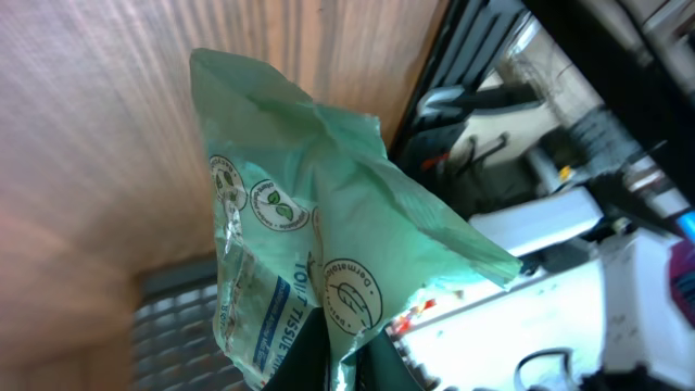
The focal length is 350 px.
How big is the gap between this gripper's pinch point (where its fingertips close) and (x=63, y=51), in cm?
21.0

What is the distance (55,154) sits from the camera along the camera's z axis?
25.1 centimetres

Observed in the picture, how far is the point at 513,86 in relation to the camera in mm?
329

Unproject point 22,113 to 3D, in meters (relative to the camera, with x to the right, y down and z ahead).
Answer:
(-0.196, -0.049, 0.213)

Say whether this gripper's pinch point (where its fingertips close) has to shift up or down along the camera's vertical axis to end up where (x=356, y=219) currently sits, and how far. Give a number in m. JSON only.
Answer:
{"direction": "up", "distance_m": 0.030}

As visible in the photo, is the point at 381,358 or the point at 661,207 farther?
the point at 661,207

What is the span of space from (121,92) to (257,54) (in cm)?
9.0

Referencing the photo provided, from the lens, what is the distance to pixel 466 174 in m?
0.42

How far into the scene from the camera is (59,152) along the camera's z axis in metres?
0.25

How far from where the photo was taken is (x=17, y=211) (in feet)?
0.95

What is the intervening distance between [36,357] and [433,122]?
85.7 centimetres

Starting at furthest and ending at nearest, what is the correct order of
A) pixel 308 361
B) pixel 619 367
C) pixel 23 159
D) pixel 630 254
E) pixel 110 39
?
pixel 630 254, pixel 619 367, pixel 23 159, pixel 110 39, pixel 308 361

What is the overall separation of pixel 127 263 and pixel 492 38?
48.1 centimetres

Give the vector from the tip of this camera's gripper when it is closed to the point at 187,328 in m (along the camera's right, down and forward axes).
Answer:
(-0.212, 0.146, 0.378)

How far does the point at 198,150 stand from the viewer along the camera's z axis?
11.84 inches

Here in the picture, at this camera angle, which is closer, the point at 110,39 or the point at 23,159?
the point at 110,39

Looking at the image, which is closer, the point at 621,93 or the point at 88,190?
the point at 621,93

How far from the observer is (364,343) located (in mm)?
68

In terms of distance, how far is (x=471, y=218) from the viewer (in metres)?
0.38

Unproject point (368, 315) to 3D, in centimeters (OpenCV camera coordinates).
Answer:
(0.5, 2.2, 6.5)

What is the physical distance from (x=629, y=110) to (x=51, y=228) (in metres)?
0.47

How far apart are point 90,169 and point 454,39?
29.9cm

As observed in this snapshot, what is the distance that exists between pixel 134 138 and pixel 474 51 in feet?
0.89

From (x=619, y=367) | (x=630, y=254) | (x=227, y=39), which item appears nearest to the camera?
(x=227, y=39)

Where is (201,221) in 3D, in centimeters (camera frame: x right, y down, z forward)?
(-16.9, 3.2, 41.7)

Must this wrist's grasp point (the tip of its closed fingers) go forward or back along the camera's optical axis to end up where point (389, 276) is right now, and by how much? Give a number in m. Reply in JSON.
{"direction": "back", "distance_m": 0.033}

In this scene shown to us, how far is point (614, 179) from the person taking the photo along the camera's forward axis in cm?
43.8
